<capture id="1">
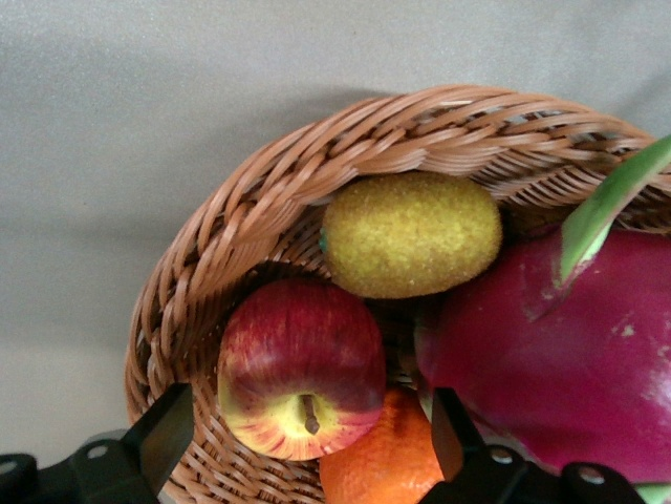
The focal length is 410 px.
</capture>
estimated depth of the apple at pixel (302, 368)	143 mm
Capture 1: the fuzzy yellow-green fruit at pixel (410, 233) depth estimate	130 mm
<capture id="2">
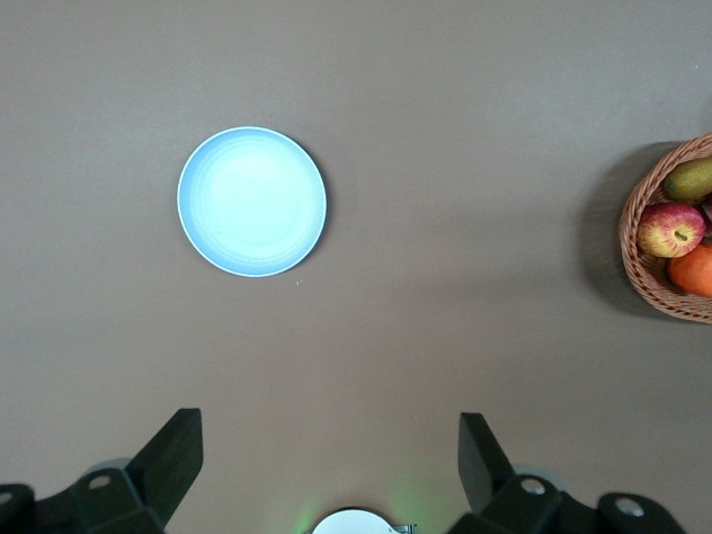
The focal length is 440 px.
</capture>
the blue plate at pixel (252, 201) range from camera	600 mm
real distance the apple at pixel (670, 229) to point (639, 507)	564 mm
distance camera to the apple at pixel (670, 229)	539 mm
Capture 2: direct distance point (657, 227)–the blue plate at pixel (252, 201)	525 mm
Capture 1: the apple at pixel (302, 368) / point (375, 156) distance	76 mm
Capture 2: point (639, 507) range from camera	93 mm
